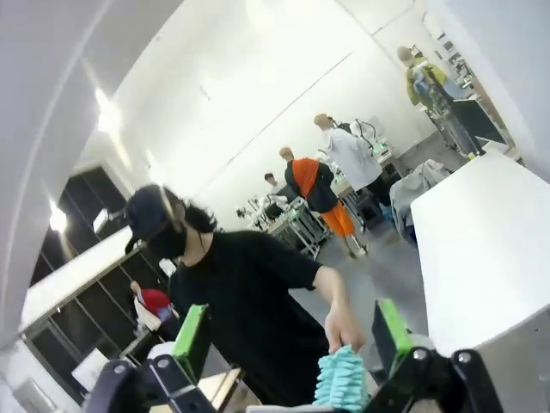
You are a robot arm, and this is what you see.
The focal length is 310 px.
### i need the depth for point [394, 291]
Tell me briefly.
Point [394, 291] lies at roughly 8.4 ft from the camera.

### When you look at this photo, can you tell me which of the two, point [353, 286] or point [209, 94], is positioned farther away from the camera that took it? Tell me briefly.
When point [353, 286] and point [209, 94] are compared by camera distance, the farther is point [209, 94].

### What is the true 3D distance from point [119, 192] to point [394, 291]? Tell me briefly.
The real-world distance between point [119, 192] and point [394, 291] is approximately 24.1 ft.

